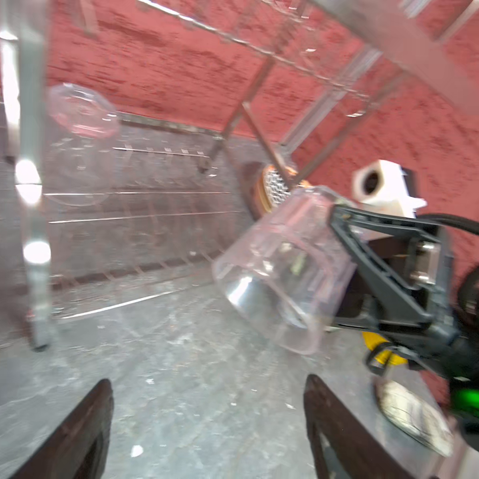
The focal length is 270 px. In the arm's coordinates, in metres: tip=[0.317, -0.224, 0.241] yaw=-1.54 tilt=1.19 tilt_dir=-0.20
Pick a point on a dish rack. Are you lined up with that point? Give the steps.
Dish rack: pixel (122, 252)
Spot straight below the gripper: (83, 438)
Offset right in the image ≈ -0.001 m
Offset up in the image ≈ 0.196 m
Image right, in the arm's axes = (cos(yaw), sin(yaw)) = (cos(-1.54), sin(-1.54)) = (0.031, -1.000)
Image up, in the arm's axes = (-sin(yaw), cos(yaw)) = (1.000, 0.031)
Move = offset right × image right + offset up × image up = -0.001 × (0.031, -1.000) + 0.196 × (1.000, 0.031) = (0.196, 0.007) m
New position = tip + move = (0.317, -0.224) + (0.196, 0.007) = (0.513, -0.217) m
Distance to move = √(0.196² + 0.007²) = 0.196 m
Lined up (within 0.02 m)? 0.196 ≥ 0.02, so no
